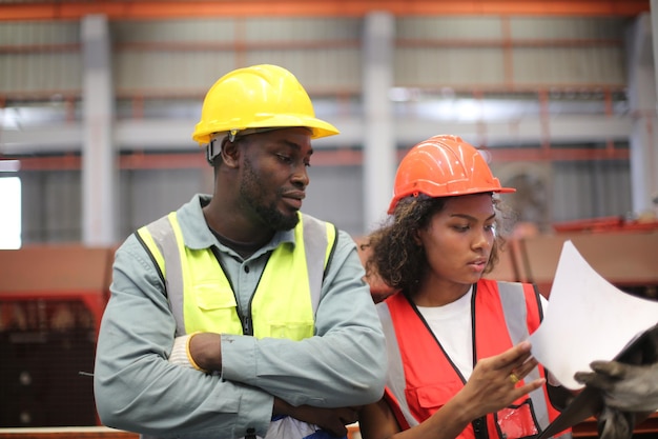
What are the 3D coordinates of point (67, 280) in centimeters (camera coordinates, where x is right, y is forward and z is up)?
(-151, 363, -35)

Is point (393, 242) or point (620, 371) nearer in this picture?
point (620, 371)

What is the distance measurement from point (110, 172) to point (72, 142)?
968mm

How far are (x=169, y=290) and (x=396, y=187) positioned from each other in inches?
31.7

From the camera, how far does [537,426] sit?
5.71 ft

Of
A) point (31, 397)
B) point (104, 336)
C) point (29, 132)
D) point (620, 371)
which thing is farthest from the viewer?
point (29, 132)

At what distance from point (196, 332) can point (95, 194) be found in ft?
32.9

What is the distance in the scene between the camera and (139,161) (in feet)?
38.3

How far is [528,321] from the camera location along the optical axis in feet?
6.10

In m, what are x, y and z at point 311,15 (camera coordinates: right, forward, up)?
(-0.30, 10.87, 3.53)

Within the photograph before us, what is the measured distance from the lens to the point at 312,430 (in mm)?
1616

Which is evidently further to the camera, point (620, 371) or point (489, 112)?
point (489, 112)

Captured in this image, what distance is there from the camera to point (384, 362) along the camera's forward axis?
1.61 meters

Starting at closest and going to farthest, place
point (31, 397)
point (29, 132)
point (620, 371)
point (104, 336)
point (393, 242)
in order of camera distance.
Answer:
1. point (620, 371)
2. point (104, 336)
3. point (393, 242)
4. point (31, 397)
5. point (29, 132)

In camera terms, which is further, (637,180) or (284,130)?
(637,180)

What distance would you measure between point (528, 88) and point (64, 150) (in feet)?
28.7

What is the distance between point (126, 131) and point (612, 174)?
9.36m

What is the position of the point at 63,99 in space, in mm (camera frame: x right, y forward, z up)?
(-4924, 11633, 2223)

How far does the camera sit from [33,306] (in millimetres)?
3539

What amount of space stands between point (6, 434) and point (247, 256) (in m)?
1.52

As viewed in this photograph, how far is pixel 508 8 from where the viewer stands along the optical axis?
1097 cm

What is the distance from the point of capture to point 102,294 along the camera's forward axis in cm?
360

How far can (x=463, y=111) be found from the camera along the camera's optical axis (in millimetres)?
12109
